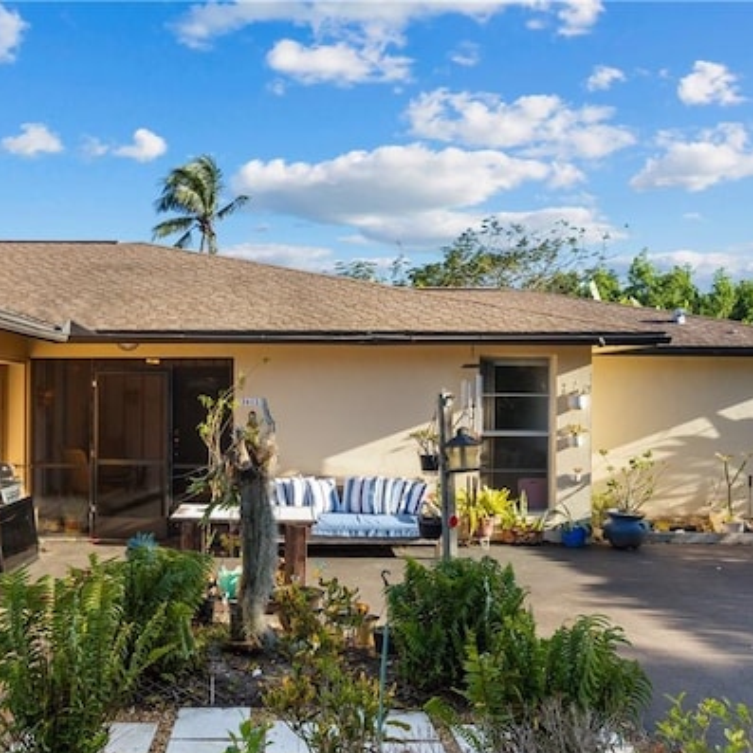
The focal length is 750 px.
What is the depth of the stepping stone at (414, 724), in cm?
433.6
